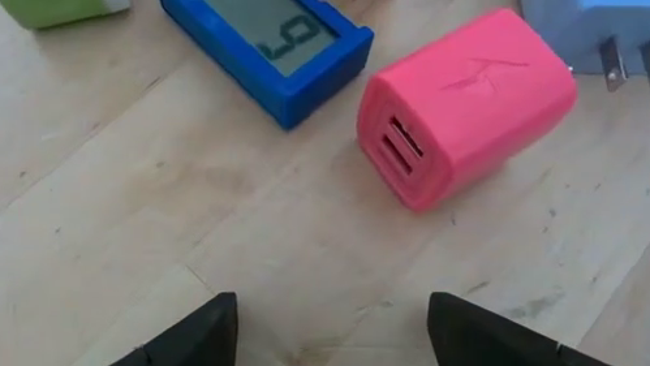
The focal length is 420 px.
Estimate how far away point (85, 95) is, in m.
0.12
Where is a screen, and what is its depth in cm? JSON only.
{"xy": [271, 43], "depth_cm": 11.5}
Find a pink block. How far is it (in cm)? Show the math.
Position in the image: (465, 106)
Opposite edges: (427, 46), (500, 165)
Span in the image = √((500 - 427)² + (165 - 46)²) = 140 px
Actual span ≈ 3.2 cm
Distance from the camera = focal length × actual span / span in the image = 420 × 3.2 / 140 = 9.6 cm
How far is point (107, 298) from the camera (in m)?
0.11
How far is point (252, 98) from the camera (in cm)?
12.4
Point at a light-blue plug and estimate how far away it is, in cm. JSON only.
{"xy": [602, 31], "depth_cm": 11.7}
